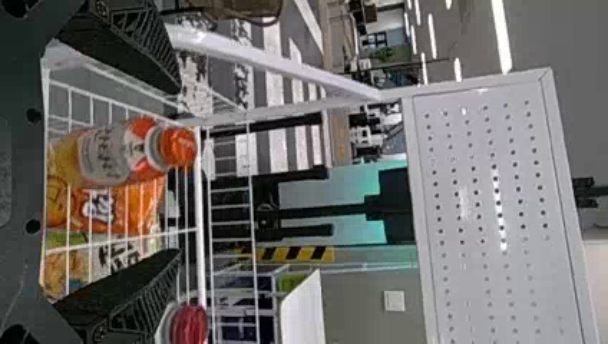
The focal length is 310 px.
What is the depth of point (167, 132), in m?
0.287
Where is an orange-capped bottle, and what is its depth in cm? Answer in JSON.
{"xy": [119, 154], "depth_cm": 27.8}
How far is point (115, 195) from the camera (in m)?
0.456
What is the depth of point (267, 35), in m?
3.666
